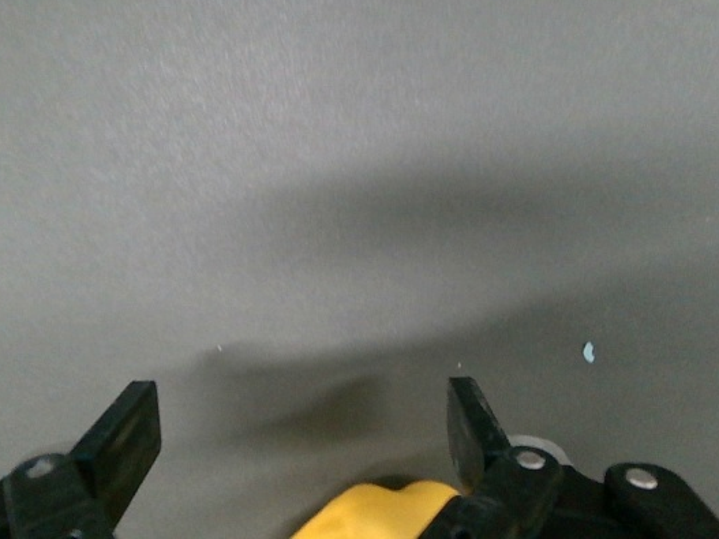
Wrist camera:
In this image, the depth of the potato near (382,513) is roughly 16 cm.
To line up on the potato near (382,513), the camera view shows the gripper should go down.
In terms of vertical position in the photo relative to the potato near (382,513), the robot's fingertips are further up.
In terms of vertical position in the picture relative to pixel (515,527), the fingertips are further up.
